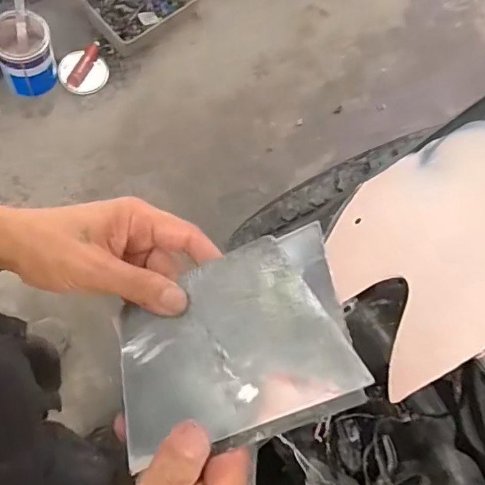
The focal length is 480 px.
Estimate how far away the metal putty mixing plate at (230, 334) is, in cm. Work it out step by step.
Opposite edges: (127, 462), (373, 376)
Actual span ~ 15.4 cm
Apparent span = sqrt((373 - 127)**2 + (462 - 376)**2) = 261 px
Depth = focal length * actual span / apparent span = 480 * 15.4 / 261 = 28.3 cm
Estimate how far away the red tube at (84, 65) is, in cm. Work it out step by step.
Opposite edges: (97, 43), (70, 88)
Actual span ~ 18.6 cm
Apparent span = sqrt((97 - 70)**2 + (88 - 43)**2) = 52 px
Depth = focal length * actual span / apparent span = 480 * 18.6 / 52 = 171.7 cm
